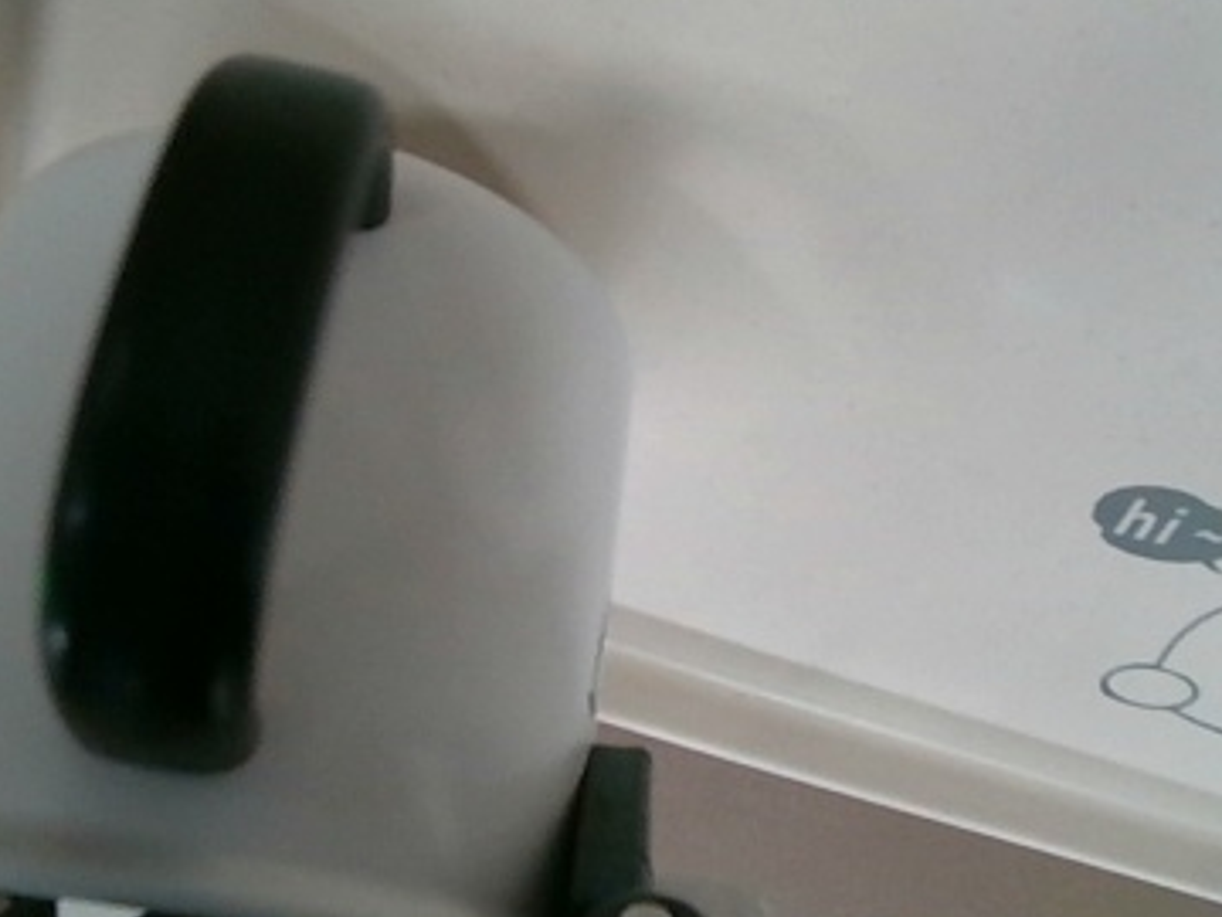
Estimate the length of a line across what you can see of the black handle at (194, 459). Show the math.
Physical size ~ 6.3 cm
Edges: (120, 759), (292, 67)
Apparent size = sqrt((292 - 120)**2 + (759 - 67)**2) = 713 px
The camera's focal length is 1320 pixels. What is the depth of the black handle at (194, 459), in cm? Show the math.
Distance from the camera = focal length * physical size / apparent size = 1320 * 6.3 / 713 = 11.7 cm
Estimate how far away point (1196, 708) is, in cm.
25.2
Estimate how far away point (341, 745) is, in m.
0.11
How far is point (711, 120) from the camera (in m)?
0.18
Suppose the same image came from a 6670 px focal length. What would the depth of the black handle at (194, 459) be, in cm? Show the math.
Distance from the camera = focal length * physical size / apparent size = 6670 * 6.3 / 713 = 58.9 cm
